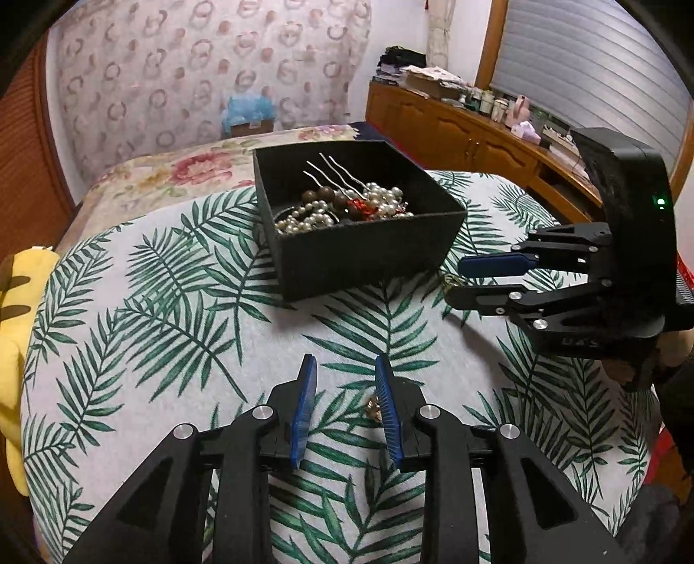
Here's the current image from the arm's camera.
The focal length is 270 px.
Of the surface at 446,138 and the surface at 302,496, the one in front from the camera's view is the surface at 302,496.
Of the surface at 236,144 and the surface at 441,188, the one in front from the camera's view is the surface at 441,188.
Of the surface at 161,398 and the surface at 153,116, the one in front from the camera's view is the surface at 161,398.
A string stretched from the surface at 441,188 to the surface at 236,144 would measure 1.163 m.
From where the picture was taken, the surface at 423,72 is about 1.205 m away.
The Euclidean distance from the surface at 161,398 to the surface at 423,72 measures 1.933 m.
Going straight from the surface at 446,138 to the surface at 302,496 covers 1.725 m.
